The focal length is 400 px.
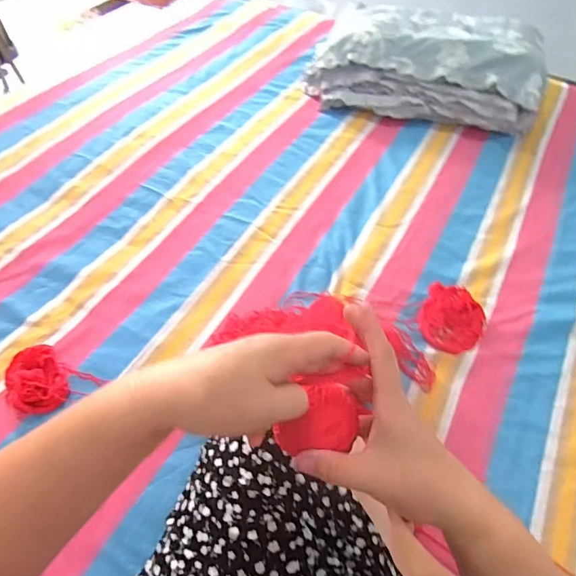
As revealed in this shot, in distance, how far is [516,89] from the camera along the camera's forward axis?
941mm

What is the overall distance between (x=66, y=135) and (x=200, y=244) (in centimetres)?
52.7

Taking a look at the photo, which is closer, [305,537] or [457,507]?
[457,507]

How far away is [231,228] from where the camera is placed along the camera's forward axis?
80.1 cm

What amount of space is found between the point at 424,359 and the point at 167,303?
447mm

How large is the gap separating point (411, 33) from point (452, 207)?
0.475 metres

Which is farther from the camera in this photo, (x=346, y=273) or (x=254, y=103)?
(x=254, y=103)

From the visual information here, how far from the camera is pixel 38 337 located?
65.9 centimetres

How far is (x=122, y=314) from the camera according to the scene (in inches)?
27.05

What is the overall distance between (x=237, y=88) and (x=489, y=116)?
26.35 inches

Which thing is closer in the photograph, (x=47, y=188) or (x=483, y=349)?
(x=483, y=349)

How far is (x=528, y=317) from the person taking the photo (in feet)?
2.360

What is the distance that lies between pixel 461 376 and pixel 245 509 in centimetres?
42.5

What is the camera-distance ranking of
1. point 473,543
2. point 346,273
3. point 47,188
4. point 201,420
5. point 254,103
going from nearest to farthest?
point 201,420 < point 473,543 < point 346,273 < point 47,188 < point 254,103

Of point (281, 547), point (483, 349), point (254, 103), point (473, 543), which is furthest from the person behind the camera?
point (254, 103)

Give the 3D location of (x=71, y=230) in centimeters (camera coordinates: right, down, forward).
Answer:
(-43.1, -11.5, 79.1)

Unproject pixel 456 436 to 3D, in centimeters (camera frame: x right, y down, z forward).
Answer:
(25.9, 22.8, 61.9)

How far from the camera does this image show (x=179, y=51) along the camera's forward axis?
1205mm

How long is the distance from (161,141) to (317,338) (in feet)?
2.792

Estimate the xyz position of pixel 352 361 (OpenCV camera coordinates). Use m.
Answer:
(0.047, 0.053, 0.290)

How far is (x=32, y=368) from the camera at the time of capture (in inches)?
23.44

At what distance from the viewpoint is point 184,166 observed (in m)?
0.909

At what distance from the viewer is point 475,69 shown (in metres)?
0.937
